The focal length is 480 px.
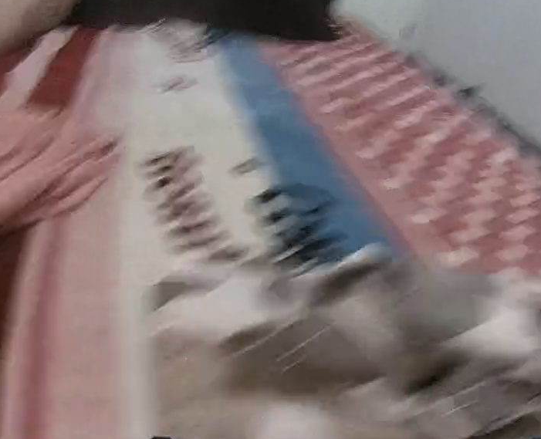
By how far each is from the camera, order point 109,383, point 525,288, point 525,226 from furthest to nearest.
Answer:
point 525,226
point 525,288
point 109,383

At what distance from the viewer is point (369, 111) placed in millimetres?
619

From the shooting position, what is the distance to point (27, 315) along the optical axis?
11.13 inches

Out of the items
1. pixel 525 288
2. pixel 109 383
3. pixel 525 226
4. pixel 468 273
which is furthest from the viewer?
pixel 525 226

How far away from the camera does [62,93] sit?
589mm

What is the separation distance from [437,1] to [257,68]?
7.638 feet

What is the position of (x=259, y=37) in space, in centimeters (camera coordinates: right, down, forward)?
(-3.2, -35.8, 88.3)

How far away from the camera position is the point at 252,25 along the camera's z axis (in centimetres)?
87.9

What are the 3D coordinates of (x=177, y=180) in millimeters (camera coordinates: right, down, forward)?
(-86, -38, 433)

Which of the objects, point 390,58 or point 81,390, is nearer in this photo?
point 81,390

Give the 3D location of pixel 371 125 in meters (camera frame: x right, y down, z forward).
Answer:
(0.123, -0.121, 0.581)

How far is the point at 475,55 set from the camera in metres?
2.26

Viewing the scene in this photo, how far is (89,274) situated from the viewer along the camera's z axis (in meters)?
0.32

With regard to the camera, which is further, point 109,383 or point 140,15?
point 140,15

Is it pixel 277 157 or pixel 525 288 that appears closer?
pixel 525 288

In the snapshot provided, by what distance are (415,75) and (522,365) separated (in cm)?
67.5

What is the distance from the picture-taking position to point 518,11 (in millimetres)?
1920

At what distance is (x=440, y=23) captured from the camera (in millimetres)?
2523

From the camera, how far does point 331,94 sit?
2.156 feet

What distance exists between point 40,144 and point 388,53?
0.73m

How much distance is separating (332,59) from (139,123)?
425 millimetres

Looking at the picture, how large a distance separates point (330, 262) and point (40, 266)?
220 millimetres

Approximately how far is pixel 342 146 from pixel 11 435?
42.6 centimetres
